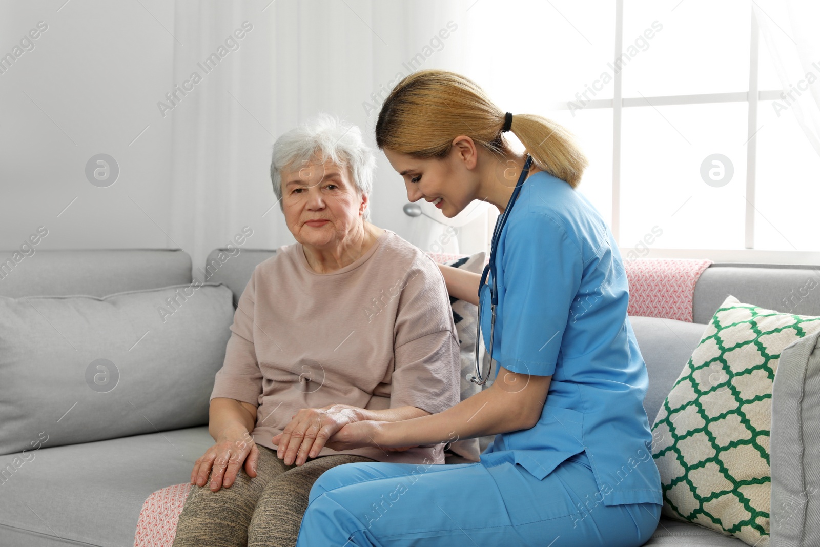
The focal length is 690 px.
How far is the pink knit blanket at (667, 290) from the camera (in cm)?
182.2
